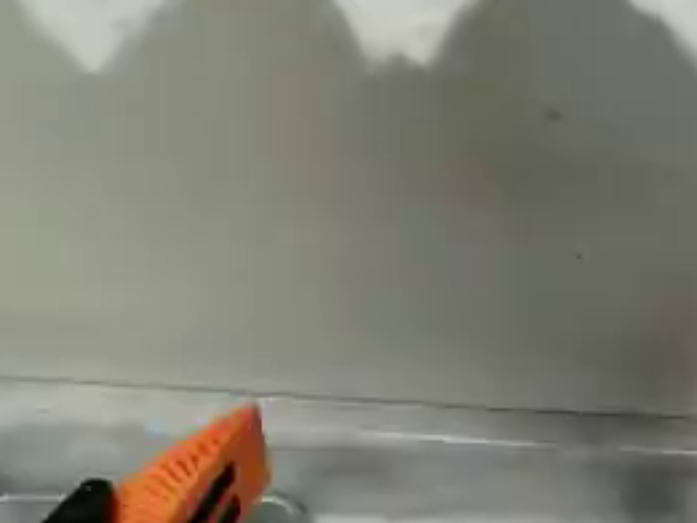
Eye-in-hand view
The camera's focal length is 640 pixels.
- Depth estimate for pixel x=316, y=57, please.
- 27.5 centimeters
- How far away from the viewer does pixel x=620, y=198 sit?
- 27.7 centimeters
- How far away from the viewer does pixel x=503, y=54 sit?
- 25.0 centimeters
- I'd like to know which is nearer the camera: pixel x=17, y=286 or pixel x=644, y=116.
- pixel x=644, y=116
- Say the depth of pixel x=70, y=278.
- 40.8 centimeters
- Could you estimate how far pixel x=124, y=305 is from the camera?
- 41.2 centimeters
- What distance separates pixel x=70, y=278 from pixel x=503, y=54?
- 28.0 centimeters
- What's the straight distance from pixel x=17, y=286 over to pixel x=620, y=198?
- 34.4 centimeters
